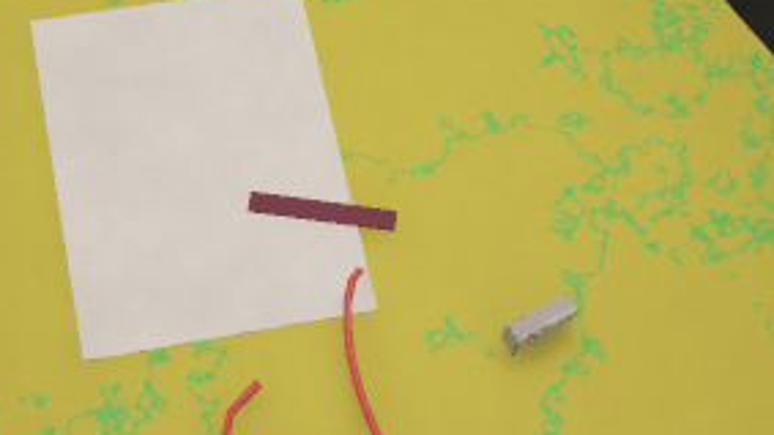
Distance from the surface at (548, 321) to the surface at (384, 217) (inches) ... 6
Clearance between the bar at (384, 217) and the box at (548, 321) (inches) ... 5
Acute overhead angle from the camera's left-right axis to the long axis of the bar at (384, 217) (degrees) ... 6
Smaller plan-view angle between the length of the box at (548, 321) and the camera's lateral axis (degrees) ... 30
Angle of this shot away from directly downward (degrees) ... 26
